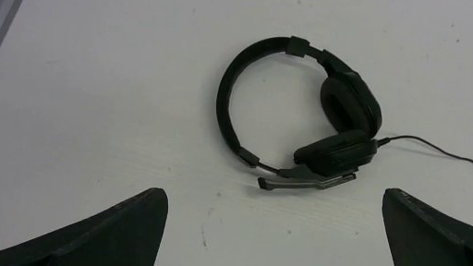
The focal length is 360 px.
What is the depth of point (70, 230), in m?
0.10
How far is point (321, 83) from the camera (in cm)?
45.8
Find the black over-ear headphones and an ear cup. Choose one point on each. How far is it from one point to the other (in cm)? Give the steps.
Black over-ear headphones: at (327, 163), depth ≈ 38.6 cm
Ear cup: at (350, 104), depth ≈ 40.9 cm
Difference in the image plane ≈ 7.2 cm
Depth difference = 40.9 - 38.6 = 2.3 cm
Distance = √(difference in the image plane² + depth difference²) = √(7.2² + 2.3²) = 7.6 cm
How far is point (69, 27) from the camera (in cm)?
39.5
